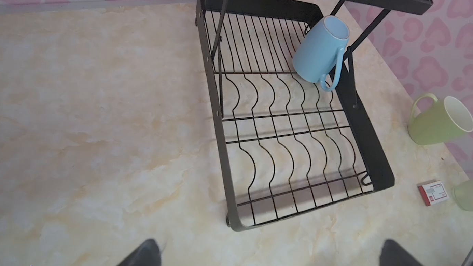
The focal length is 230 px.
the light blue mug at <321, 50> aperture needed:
3.3 in
